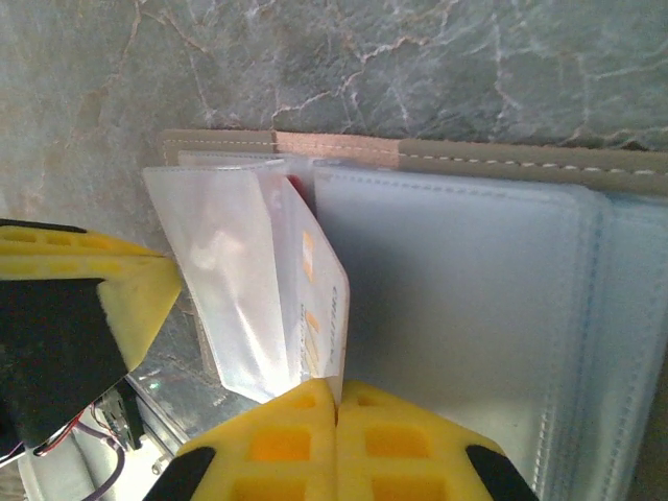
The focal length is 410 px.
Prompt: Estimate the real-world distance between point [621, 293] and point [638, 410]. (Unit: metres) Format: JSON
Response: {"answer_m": 0.022}

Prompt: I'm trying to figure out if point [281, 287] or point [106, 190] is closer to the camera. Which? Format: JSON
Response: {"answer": "point [281, 287]"}

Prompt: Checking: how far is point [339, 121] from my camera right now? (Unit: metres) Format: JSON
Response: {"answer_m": 0.097}

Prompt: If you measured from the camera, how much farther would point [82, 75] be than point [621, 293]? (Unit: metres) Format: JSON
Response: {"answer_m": 0.133}

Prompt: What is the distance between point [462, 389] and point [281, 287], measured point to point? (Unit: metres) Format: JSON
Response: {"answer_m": 0.059}

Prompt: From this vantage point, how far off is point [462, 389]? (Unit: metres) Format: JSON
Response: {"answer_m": 0.090}

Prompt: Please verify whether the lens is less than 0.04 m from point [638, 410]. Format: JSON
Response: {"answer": false}

